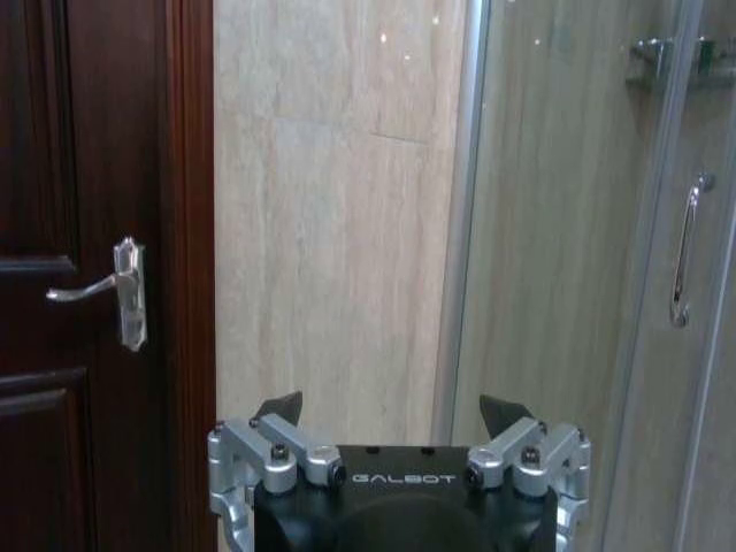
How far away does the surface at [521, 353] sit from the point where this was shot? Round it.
28 inches.
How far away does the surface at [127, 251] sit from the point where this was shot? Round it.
25 inches.
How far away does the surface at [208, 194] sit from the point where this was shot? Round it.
23 inches.
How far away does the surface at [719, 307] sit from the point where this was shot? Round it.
20 inches.
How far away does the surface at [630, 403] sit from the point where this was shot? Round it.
22 inches.
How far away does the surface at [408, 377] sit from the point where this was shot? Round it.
33 inches.
